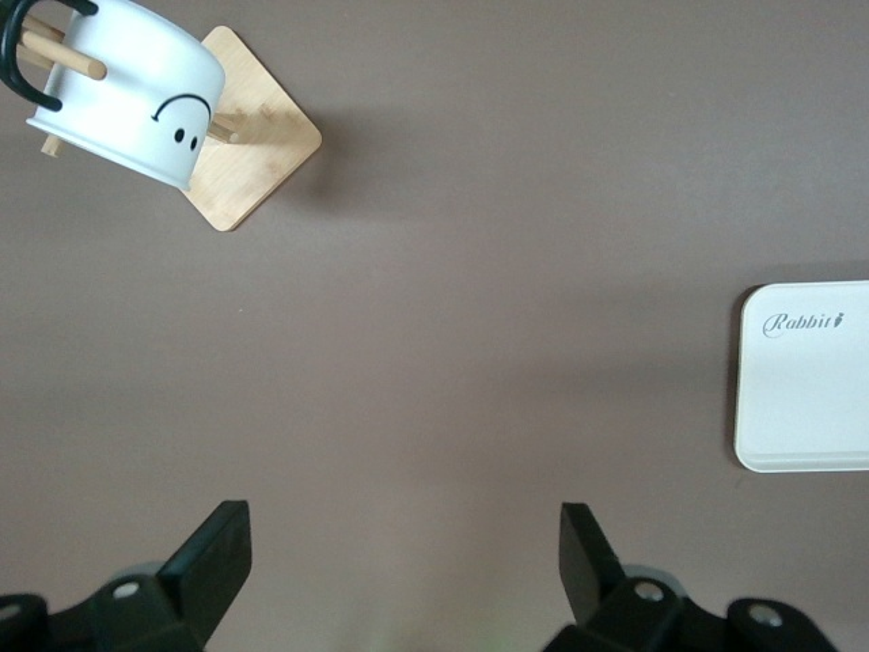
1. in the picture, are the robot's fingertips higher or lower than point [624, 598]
higher
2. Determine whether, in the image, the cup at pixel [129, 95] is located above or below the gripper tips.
above
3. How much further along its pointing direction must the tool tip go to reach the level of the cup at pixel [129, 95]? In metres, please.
0.156 metres
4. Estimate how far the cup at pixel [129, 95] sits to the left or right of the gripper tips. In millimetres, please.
left by 170 millimetres
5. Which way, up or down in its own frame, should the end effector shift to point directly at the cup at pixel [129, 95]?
up
